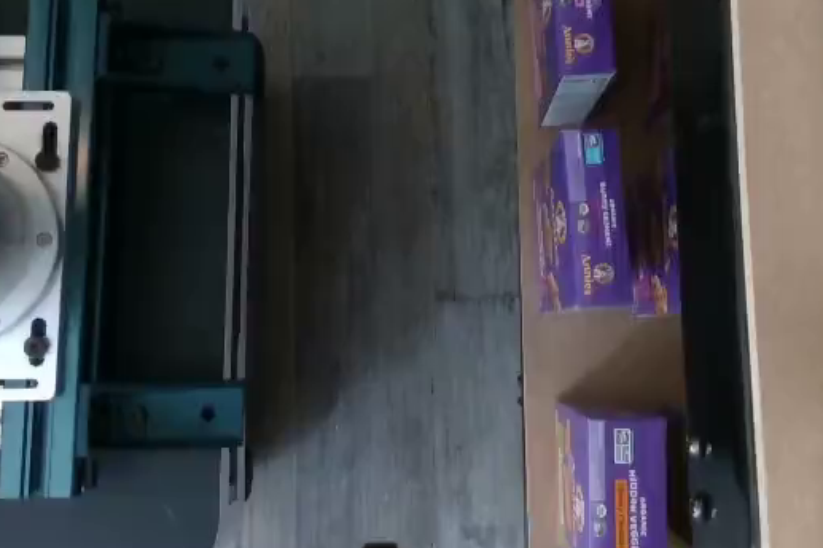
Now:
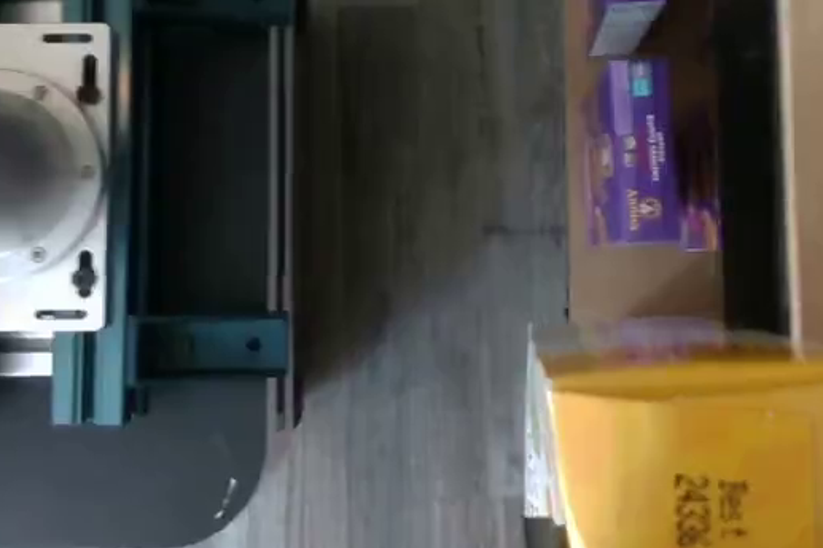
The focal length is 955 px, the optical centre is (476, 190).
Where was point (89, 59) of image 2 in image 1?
[50, 127]
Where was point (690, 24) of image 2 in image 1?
[637, 96]
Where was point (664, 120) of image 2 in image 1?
[616, 187]
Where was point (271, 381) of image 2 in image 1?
[224, 452]
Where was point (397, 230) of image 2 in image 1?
[350, 298]
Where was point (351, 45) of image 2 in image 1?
[306, 114]
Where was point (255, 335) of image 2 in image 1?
[209, 404]
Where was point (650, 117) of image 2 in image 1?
[602, 184]
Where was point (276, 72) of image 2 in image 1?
[235, 139]
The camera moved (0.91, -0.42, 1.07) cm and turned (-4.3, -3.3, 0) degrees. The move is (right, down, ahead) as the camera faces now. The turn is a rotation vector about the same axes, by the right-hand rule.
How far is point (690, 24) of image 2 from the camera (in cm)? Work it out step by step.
In image 1: (637, 96)
Lens distortion: small
Corrected for the turn = (637, 96) rotated by (4.3, 3.3, 0) degrees = (696, 21)
Shift in x = 696 - 690 = 6 px, too small to triangulate
Depth: about 93.2 cm
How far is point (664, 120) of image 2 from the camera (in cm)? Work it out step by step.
In image 1: (616, 187)
Lens distortion: small
Corrected for the turn = (616, 187) rotated by (4.3, 3.3, 0) degrees = (673, 115)
Shift in x = 673 - 664 = 9 px, too small to triangulate
Depth: about 71.8 cm
